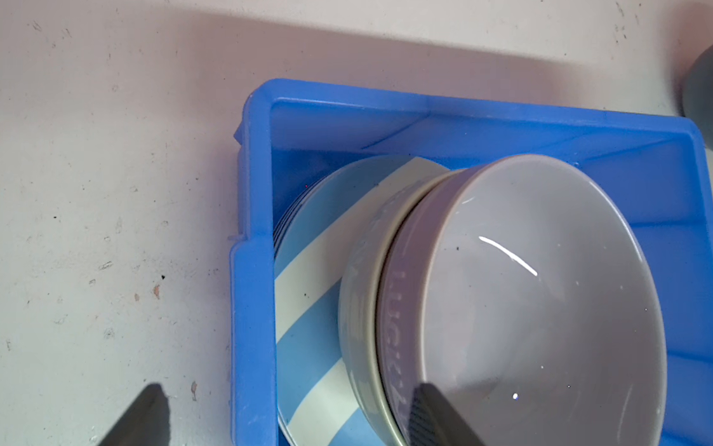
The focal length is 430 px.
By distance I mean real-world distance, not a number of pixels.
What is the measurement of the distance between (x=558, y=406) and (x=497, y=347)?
0.037 meters

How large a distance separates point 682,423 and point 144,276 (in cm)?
41.8

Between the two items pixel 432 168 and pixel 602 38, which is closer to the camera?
pixel 432 168

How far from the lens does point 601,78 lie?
48.5cm

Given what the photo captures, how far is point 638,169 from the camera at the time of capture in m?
0.403

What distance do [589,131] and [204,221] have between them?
11.01 inches

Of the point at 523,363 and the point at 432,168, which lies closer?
the point at 523,363

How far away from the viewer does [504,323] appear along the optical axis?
271 millimetres

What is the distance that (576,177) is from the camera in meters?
0.220

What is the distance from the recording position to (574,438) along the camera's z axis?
0.793 ft

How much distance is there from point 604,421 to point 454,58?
10.89 inches

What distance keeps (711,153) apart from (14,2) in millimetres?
712

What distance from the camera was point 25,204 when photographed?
23.0 centimetres

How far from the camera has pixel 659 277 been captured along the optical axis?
0.397 metres

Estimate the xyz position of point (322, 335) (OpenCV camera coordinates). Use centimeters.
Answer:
(-2.2, 6.1, 26.4)

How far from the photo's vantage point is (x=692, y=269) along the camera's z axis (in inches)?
14.87

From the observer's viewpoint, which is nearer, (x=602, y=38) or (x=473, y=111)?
(x=473, y=111)

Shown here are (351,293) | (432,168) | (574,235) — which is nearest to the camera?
(351,293)

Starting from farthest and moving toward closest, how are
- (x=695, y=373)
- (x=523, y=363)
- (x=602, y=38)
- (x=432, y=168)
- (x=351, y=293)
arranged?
(x=602, y=38)
(x=695, y=373)
(x=432, y=168)
(x=523, y=363)
(x=351, y=293)

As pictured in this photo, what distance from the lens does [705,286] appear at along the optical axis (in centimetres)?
37.1

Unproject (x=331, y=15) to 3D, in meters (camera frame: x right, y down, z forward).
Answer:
(-0.021, -0.160, 0.336)

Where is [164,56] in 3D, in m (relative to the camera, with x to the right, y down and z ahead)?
(-0.135, -0.109, 0.272)

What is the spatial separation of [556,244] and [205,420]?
232mm
